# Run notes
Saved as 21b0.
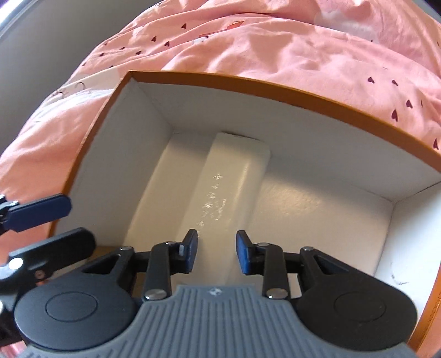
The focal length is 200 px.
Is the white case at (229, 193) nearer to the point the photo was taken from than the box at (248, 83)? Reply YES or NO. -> NO
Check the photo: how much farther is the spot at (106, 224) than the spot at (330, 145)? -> Around 2.1 inches, I think.
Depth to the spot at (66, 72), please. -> 32.4 inches.
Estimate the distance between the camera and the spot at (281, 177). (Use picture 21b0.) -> Estimated at 8.4 inches.
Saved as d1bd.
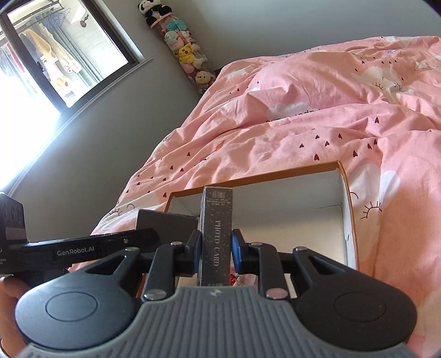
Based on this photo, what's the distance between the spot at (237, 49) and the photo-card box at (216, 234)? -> My estimate is 81.4 inches.
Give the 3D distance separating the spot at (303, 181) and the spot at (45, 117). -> Approximately 62.1 inches.
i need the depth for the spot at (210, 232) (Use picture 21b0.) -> 7.3 inches.
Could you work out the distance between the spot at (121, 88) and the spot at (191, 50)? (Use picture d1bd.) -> The distance is about 31.5 inches.
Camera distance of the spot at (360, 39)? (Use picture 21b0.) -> It's about 9.1 inches away.
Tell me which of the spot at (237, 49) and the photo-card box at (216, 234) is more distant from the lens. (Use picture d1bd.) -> The spot at (237, 49) sits farther back.
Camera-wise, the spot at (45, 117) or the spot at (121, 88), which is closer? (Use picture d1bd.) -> Closer: the spot at (45, 117)
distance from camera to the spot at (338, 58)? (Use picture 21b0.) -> Roughly 8.7 inches from the viewpoint.
